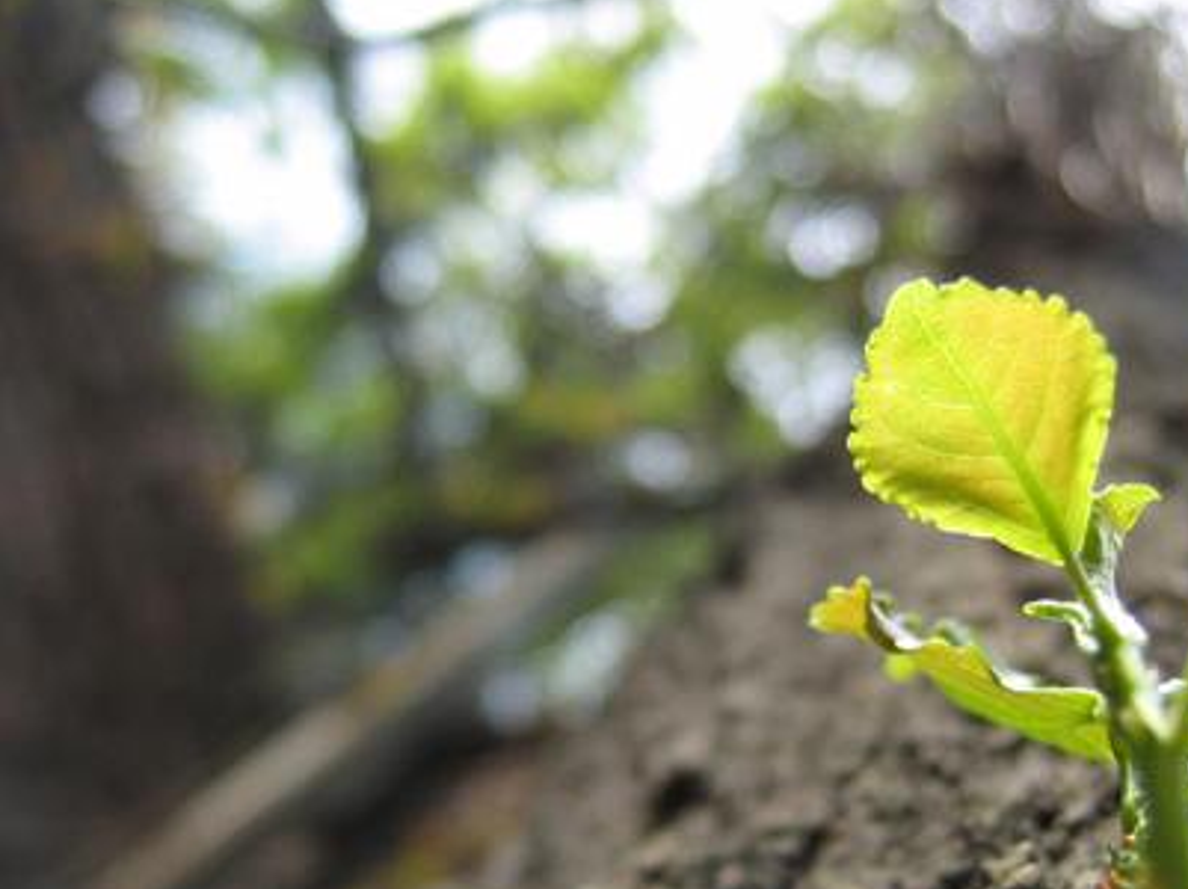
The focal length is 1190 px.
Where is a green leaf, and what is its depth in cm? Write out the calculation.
Position in the image: (973, 677)
Edge pixels: (822, 603), (1112, 748)
Size in the image = sqrt((1112 - 822)**2 + (748 - 603)**2) = 324 px
Actual size ~ 2.3 cm
Depth = focal length * actual size / size in the image = 1190 * 2.3 / 324 = 8.4 cm
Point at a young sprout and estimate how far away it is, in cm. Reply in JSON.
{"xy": [1032, 493], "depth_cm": 8.0}
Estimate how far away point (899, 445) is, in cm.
8.2
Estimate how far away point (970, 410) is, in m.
0.08
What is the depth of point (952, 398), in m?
0.08
